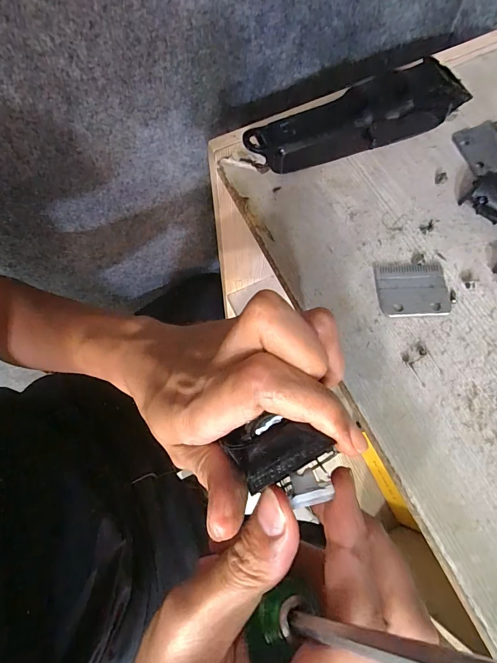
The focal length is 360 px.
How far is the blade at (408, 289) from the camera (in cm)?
25.0
